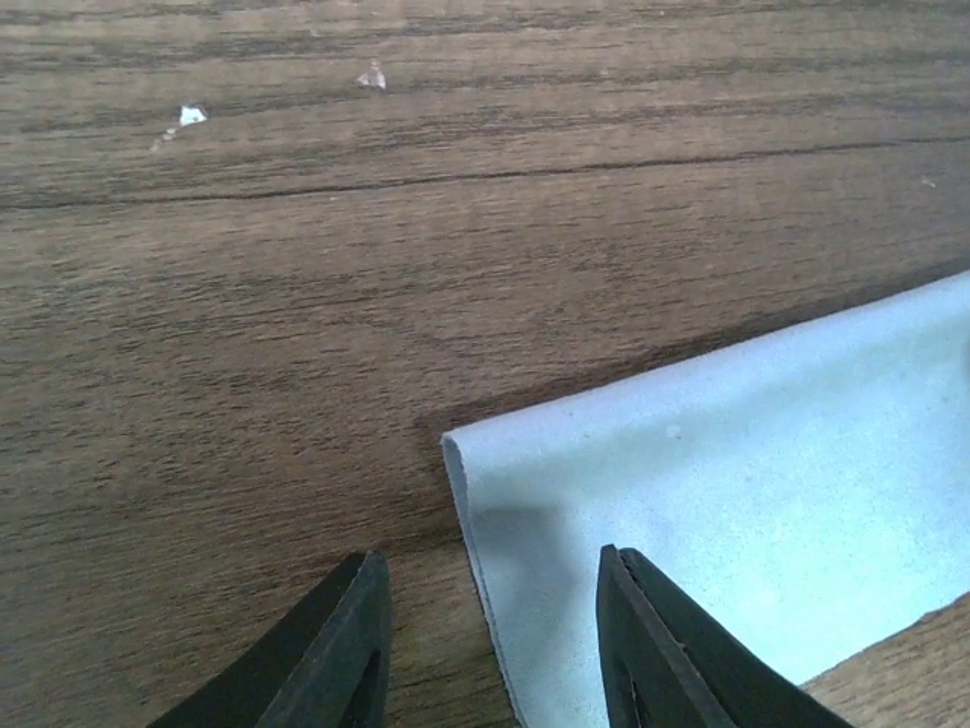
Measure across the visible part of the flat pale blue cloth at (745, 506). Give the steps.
Actual size ~ 6.6 cm
Opposite edges: (700, 357), (800, 683)
Apparent size = sqrt((800 - 700)**2 + (683 - 357)**2) = 341 px
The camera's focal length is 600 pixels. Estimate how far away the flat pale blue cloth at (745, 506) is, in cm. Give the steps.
Distance from the camera = focal length * actual size / apparent size = 600 * 6.6 / 341 = 11.6 cm
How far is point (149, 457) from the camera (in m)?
0.09
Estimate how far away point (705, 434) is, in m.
0.11
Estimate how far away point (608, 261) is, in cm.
11.9
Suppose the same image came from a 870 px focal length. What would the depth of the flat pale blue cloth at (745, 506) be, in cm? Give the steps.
Distance from the camera = focal length * actual size / apparent size = 870 * 6.6 / 341 = 16.8 cm
